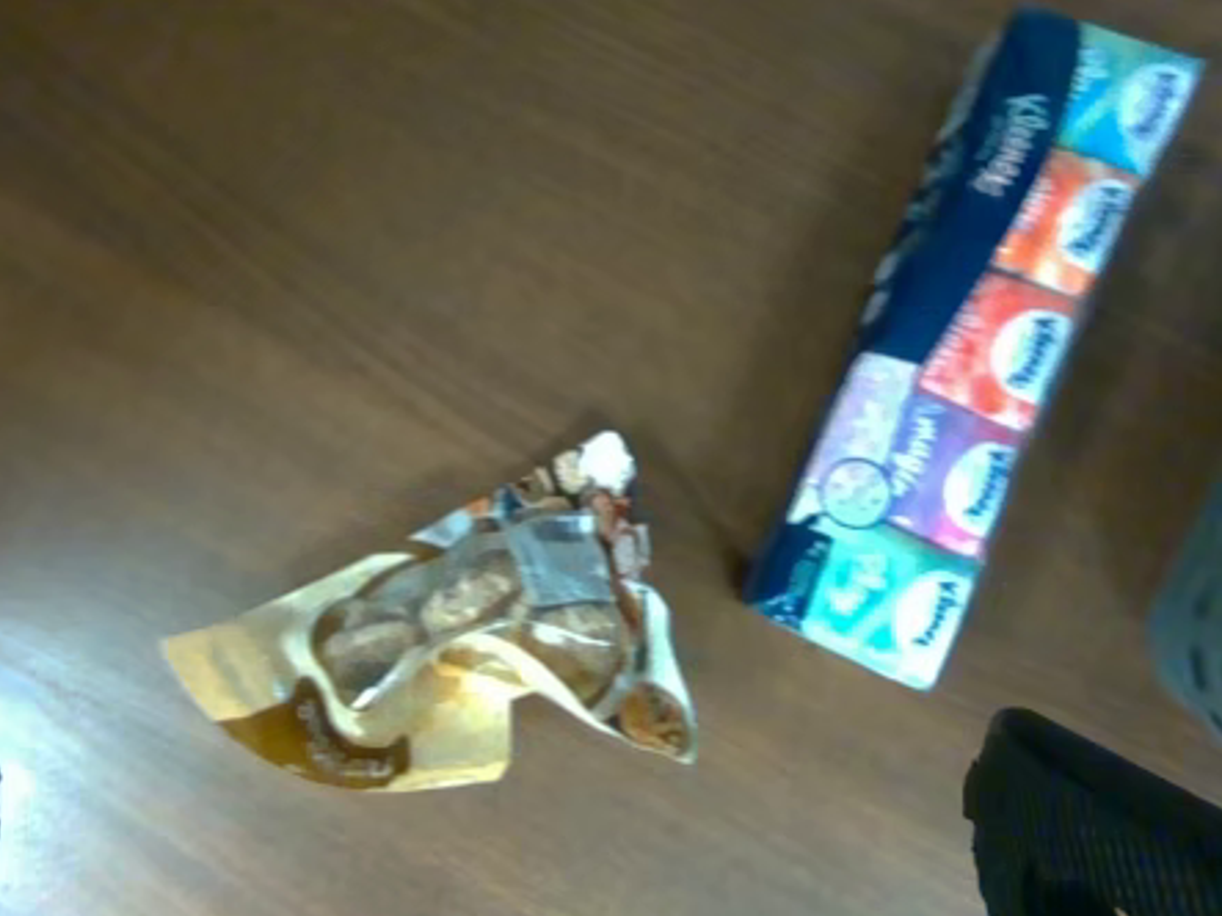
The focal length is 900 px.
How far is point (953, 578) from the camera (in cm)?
33.8
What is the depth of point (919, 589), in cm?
33.9
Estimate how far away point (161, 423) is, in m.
0.424
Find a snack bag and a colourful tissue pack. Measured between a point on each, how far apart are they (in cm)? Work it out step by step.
Snack bag: at (365, 680), depth: about 36.5 cm
Colourful tissue pack: at (1077, 92), depth: about 34.4 cm
Gap across the image: about 36.3 cm
Depth gap = 36.5 - 34.4 = 2.1 cm
Straight-line distance = sqrt(gap across the image^2 + depth gap^2) = sqrt(36.3^2 + 2.1^2) = 36.4 cm
